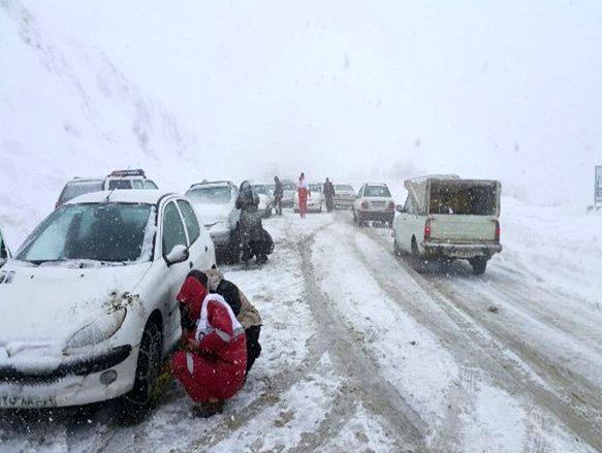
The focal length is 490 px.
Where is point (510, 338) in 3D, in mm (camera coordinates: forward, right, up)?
(6584, 2791, -1499)

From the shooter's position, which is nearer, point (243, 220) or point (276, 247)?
point (243, 220)

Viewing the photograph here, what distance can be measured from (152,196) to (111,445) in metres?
2.90

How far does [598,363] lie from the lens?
5.84 m

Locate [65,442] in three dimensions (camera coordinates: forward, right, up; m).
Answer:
(3.88, -1.86, -1.71)

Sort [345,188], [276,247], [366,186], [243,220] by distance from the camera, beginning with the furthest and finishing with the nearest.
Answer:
[345,188] → [366,186] → [276,247] → [243,220]

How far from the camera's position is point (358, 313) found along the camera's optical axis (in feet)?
25.2

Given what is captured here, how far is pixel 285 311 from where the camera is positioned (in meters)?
7.70

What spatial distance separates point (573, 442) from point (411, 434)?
1322mm

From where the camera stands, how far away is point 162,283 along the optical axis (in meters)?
4.80

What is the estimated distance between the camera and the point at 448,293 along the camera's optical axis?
9.06m

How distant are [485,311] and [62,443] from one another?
6353mm

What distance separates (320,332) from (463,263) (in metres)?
6.91

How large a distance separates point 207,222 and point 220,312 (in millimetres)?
7252

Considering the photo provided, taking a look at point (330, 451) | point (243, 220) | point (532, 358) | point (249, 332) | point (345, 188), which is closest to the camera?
point (330, 451)

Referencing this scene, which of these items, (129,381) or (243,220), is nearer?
(129,381)

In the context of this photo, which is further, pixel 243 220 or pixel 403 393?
pixel 243 220

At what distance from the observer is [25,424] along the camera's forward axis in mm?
4084

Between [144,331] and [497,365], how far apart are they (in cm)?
390

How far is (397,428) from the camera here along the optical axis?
13.7 ft

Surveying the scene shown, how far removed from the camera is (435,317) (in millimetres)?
7505

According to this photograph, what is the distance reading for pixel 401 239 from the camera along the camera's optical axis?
41.5ft

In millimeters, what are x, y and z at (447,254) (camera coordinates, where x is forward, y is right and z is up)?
(10535, 3122, -595)
